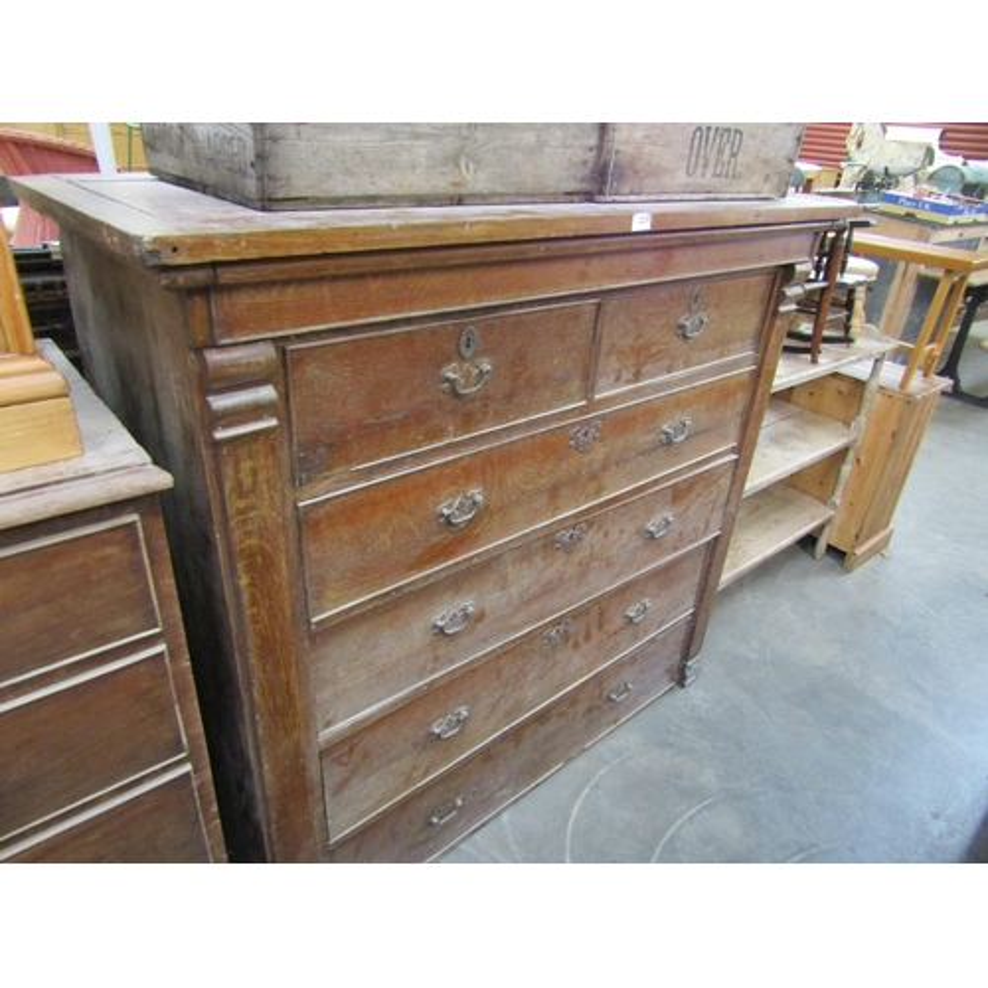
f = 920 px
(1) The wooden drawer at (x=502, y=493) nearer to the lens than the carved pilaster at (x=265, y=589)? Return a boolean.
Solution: False
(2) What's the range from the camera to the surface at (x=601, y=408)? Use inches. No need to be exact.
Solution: 66 inches
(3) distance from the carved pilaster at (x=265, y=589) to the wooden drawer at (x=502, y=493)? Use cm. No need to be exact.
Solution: 46 centimetres
